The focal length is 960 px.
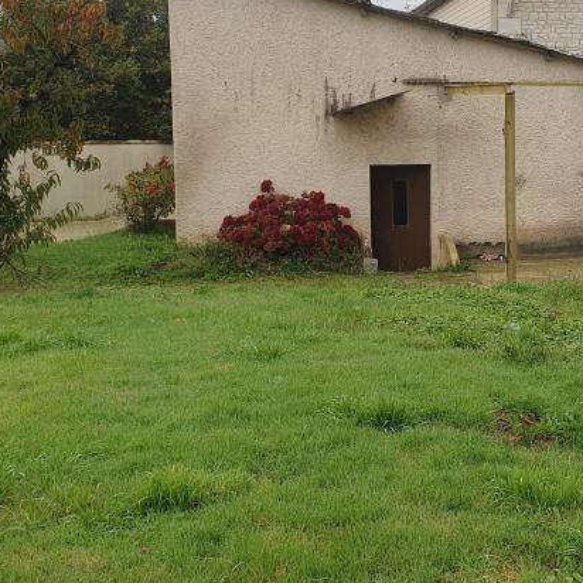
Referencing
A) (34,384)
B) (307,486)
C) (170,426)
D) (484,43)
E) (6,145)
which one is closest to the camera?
(307,486)

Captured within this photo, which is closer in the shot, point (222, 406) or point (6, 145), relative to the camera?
point (222, 406)

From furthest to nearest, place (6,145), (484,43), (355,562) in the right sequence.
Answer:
(484,43), (6,145), (355,562)

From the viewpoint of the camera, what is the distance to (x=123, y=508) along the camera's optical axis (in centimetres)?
448

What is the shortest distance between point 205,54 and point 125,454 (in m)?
10.3

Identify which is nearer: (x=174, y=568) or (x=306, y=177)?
(x=174, y=568)

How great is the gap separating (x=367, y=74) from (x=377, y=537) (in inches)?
448

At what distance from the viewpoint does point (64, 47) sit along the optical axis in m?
13.0

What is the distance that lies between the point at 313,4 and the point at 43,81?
4.18 metres

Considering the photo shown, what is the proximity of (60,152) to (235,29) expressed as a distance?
3420mm

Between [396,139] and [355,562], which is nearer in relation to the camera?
[355,562]

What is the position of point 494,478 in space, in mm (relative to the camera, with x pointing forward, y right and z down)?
(4636, 979, 902)

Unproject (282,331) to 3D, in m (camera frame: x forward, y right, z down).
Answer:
(8.55, -0.07, 0.35)

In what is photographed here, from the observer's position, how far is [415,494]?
4510mm

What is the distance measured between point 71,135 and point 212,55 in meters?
2.94

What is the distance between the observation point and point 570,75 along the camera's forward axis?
14.7 metres

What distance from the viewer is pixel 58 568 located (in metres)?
3.92

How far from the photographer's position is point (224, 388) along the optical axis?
652cm

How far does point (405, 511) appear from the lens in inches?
169

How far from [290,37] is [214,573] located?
11.7 m

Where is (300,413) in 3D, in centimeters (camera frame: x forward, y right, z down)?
(587, 6, 73)

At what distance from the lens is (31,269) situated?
49.1 ft

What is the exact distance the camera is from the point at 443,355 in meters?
7.36
